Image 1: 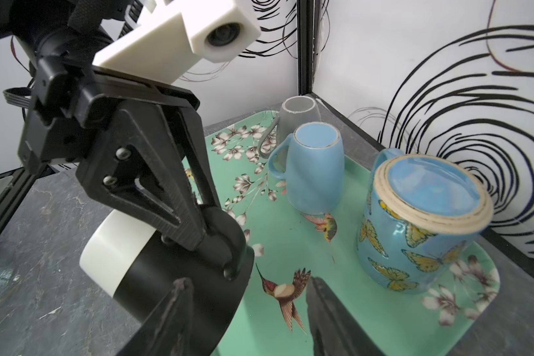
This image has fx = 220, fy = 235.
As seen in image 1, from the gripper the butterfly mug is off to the right.
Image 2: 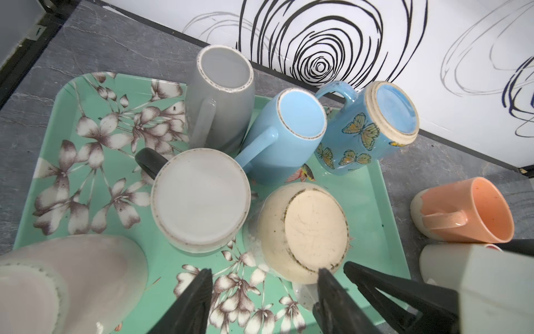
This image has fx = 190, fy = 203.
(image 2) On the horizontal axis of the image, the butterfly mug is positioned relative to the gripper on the right.
